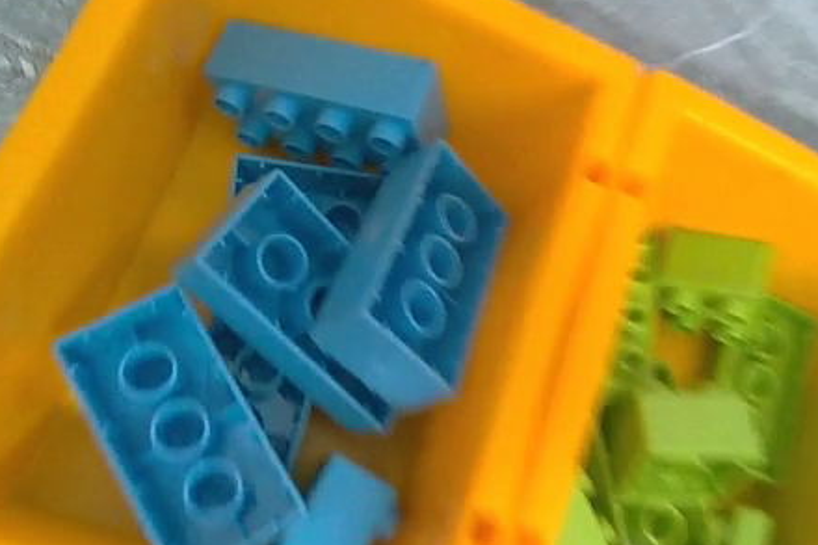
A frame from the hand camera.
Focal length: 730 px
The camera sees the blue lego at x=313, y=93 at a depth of 19.2 centimeters.
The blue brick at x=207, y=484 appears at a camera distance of 16.5 centimeters.
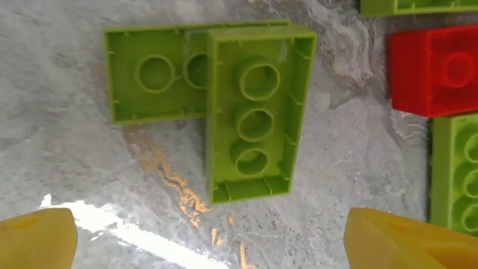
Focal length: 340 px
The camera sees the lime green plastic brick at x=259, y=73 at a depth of 11.1 centimeters.
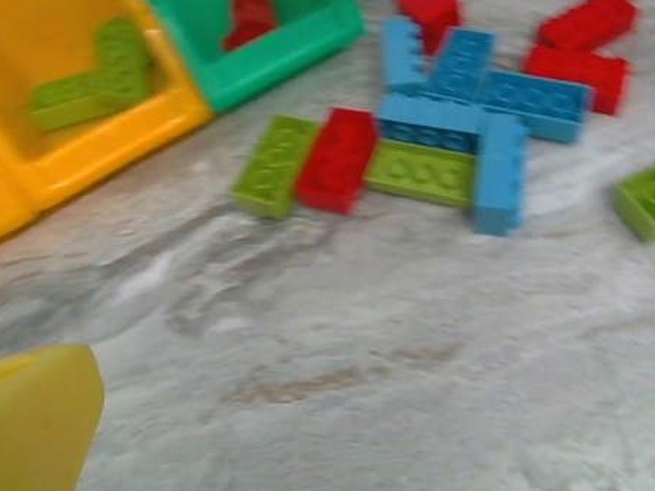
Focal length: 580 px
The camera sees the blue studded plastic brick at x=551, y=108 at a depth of 34.2 centimeters.
